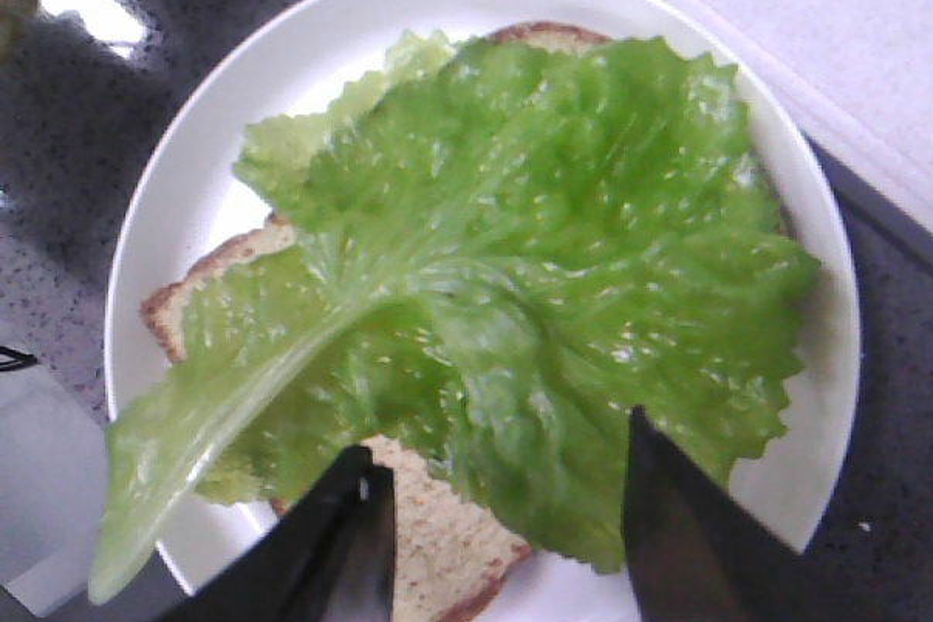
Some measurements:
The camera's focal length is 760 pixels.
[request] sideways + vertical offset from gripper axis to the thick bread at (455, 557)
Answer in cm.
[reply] 1.1 centimeters to the left, 5.0 centimeters down
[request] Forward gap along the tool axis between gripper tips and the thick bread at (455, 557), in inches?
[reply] About 1.8 inches
